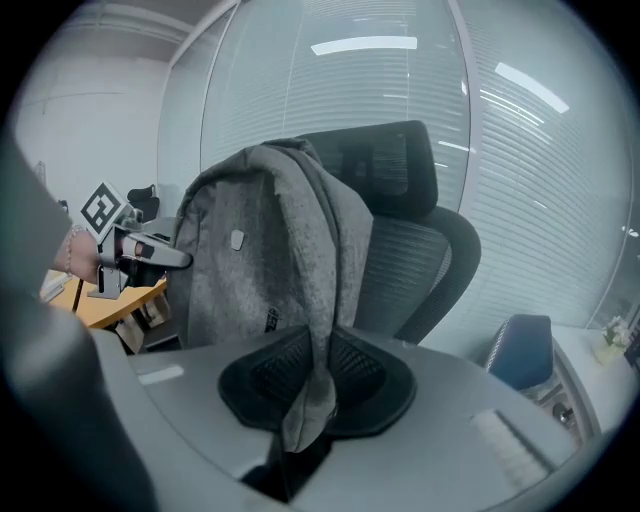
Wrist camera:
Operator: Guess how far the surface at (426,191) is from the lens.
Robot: ~0.190 meters.
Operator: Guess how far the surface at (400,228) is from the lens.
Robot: ~0.275 meters.
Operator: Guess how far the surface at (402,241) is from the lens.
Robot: ~0.284 meters.
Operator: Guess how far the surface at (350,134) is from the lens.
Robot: ~0.268 meters.
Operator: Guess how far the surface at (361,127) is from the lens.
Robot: ~0.259 meters.
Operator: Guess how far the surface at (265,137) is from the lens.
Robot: ~0.434 meters.
